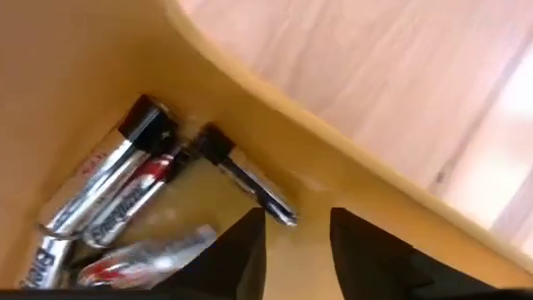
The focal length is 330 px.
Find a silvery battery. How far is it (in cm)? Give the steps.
Position in the image: (141, 137)
Edges: (55, 235), (165, 111)
Apparent size = √((165 − 55)² + (235 − 111)²) = 166 px
Real size ≈ 5.1 cm
Depth = focal length × real size ÷ apparent size = 330 × 5.1 ÷ 166 = 10.1 cm
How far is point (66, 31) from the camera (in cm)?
9.9
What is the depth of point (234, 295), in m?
0.062
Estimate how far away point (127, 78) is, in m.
0.103
